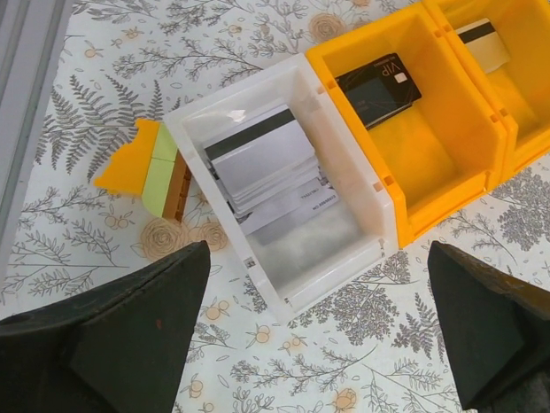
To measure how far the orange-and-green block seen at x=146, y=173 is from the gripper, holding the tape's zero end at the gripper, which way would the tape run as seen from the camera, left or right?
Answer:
Left
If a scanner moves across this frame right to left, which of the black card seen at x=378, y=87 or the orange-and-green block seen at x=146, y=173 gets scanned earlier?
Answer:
The black card
